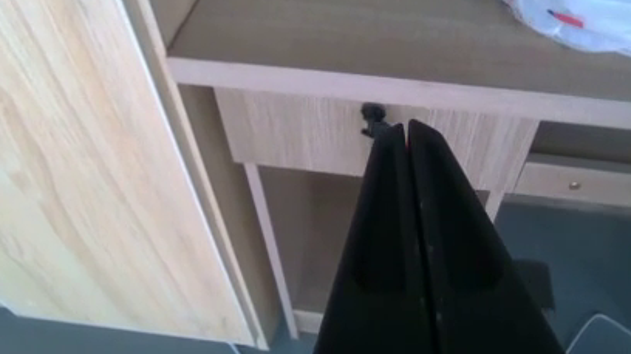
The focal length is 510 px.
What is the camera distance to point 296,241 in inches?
36.18

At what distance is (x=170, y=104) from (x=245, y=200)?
0.776ft

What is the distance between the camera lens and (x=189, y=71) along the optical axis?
0.452m

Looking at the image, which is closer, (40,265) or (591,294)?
(40,265)

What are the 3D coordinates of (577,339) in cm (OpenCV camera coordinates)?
(55.1, 34.3, 102.9)

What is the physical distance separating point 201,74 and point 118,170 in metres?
0.197

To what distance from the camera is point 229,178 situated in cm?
62.4

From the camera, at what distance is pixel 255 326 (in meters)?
0.943

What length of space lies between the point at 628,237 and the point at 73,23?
1.226 metres

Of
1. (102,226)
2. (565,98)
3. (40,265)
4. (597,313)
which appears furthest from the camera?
(597,313)

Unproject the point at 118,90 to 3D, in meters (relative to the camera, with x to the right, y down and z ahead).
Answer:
(-0.183, -0.081, 0.484)

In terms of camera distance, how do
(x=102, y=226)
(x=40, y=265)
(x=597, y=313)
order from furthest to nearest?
(x=597, y=313) > (x=40, y=265) > (x=102, y=226)

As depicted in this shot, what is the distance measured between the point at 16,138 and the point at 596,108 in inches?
22.31

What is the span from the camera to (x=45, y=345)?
1.177 m

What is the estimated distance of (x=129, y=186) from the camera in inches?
23.90

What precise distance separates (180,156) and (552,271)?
923 mm

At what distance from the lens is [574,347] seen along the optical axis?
102.3cm

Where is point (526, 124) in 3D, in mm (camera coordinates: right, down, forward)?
(193, -47, 447)

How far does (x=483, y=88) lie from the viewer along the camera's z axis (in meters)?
0.407

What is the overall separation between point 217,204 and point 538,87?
15.06 inches

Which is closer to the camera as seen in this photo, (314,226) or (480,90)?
(480,90)

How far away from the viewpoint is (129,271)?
0.785 m

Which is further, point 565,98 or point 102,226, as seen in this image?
point 102,226
